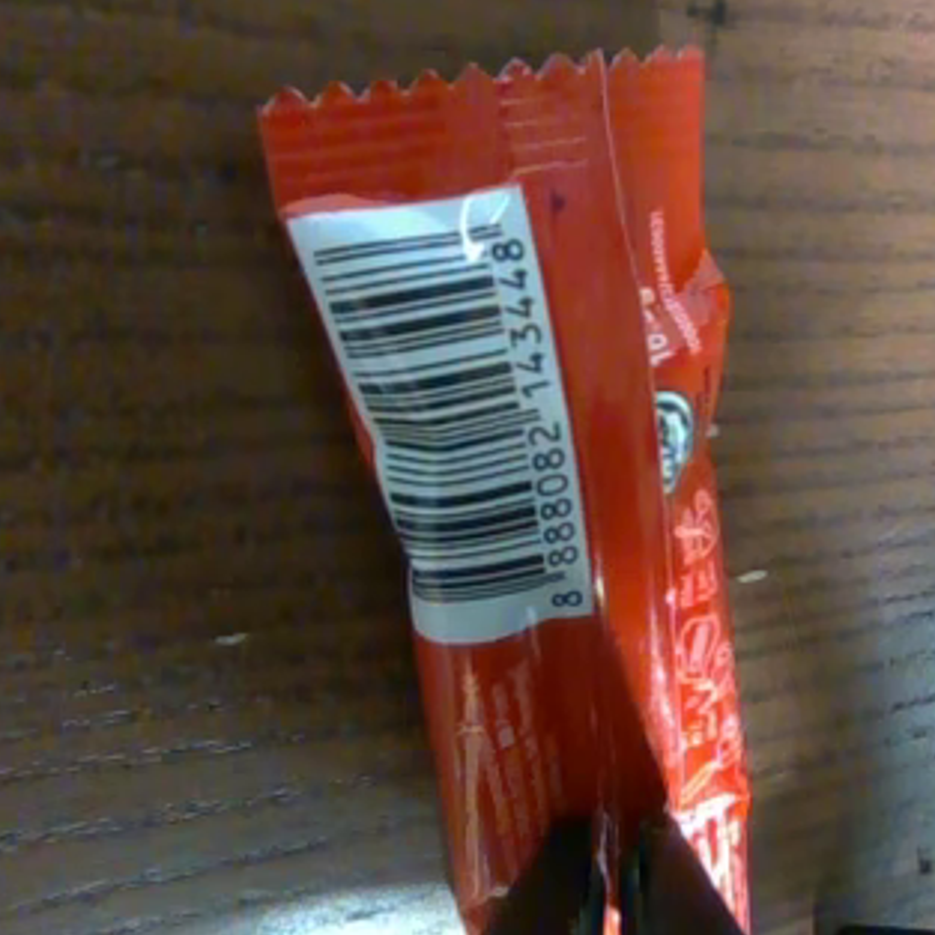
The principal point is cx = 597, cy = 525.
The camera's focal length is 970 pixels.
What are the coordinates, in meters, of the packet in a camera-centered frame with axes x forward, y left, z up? 0.069, 0.008, 0.023
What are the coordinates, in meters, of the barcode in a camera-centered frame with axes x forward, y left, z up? 0.069, 0.013, 0.018
